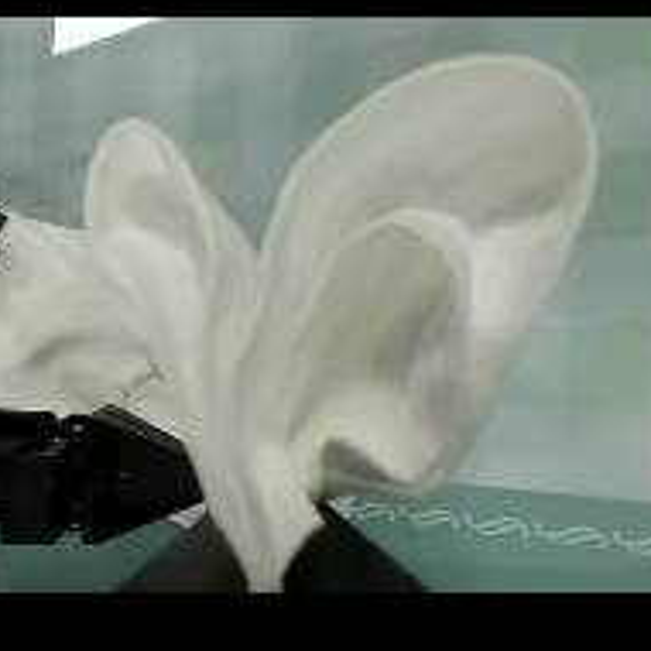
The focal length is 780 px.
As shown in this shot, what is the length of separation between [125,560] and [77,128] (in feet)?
1.005

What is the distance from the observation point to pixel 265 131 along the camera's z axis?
0.470 metres

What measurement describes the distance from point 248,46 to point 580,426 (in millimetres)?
294

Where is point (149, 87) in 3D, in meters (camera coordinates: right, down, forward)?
(-0.118, -0.159, 0.522)

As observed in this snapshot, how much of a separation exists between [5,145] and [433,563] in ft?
1.481

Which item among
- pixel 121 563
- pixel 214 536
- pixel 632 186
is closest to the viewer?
pixel 214 536

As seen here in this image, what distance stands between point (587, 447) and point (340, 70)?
0.788ft

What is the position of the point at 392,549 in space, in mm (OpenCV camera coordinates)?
(35, 117, 409)

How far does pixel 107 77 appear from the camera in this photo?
544 millimetres

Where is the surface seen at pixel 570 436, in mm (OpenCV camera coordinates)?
(112, 51, 370)

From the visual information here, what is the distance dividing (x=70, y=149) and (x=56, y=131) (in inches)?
0.85

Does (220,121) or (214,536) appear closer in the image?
(214,536)

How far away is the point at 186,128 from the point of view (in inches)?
19.82

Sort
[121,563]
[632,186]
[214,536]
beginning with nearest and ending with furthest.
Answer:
1. [214,536]
2. [632,186]
3. [121,563]

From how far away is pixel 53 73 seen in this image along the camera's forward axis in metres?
0.578

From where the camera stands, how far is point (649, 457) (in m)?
0.353

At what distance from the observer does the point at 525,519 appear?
0.377m

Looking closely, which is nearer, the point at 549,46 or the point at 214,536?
the point at 214,536

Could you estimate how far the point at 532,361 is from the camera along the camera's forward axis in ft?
1.248

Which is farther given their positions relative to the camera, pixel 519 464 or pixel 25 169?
pixel 25 169

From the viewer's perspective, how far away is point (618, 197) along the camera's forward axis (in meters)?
0.365

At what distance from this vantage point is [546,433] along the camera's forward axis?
1.230 ft

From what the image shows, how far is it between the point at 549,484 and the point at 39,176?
42.3 centimetres
